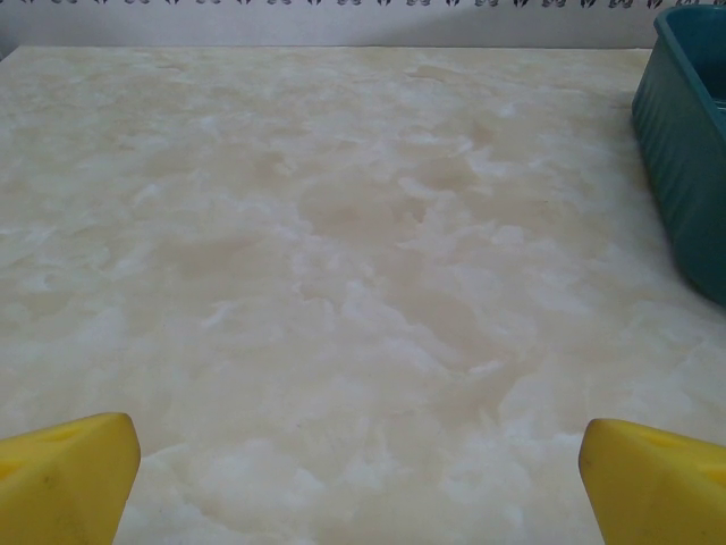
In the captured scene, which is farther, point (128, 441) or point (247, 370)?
point (247, 370)

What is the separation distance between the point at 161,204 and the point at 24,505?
208mm

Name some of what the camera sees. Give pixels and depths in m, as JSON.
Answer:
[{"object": "teal bin", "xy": [692, 170], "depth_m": 0.211}]

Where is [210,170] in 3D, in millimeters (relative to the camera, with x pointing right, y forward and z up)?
(-89, 272, 64)

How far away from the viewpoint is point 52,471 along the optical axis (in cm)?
7.0

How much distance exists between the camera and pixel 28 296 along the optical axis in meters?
0.20

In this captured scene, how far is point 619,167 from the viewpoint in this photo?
0.28 meters

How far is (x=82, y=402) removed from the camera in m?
0.17

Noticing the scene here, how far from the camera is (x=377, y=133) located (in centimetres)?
30.4

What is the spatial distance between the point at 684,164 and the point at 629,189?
47mm

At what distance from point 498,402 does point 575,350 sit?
0.149 ft

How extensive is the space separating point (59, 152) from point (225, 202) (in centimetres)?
12.7

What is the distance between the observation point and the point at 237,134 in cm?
30.1

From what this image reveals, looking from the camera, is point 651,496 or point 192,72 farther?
point 192,72

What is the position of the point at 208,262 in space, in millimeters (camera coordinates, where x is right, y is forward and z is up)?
(-73, 221, 7)

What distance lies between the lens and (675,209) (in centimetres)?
22.4

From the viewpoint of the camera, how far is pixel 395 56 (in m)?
0.39

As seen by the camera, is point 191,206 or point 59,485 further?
point 191,206
